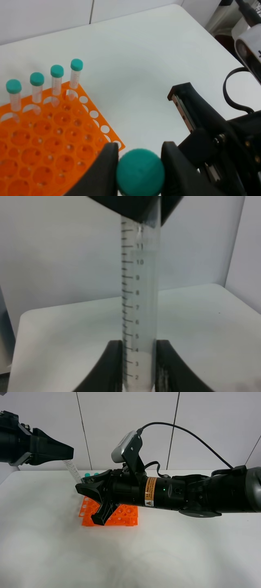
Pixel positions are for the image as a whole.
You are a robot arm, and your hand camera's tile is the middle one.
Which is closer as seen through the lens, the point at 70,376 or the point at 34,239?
the point at 70,376

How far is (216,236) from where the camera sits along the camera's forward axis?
2.237 feet

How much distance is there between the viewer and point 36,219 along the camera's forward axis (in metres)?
0.546

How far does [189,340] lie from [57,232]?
38.5 centimetres

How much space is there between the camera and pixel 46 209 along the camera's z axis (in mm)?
541

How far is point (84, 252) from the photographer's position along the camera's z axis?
60.9 cm

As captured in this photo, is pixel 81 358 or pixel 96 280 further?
pixel 96 280

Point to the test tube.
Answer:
(138, 298)

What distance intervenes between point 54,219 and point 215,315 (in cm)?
44.8

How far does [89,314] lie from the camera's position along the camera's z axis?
2.064ft

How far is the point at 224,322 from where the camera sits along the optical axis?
595 mm

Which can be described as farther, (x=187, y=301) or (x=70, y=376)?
(x=187, y=301)

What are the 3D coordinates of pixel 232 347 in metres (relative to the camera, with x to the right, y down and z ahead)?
(0.215, 0.109, 0.517)

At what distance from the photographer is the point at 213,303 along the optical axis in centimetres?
67.3

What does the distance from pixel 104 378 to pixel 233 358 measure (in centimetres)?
46.7

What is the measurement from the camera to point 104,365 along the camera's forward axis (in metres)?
0.092

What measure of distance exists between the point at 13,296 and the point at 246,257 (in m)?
0.615

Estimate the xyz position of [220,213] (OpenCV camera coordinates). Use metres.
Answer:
(0.237, -0.216, 0.648)
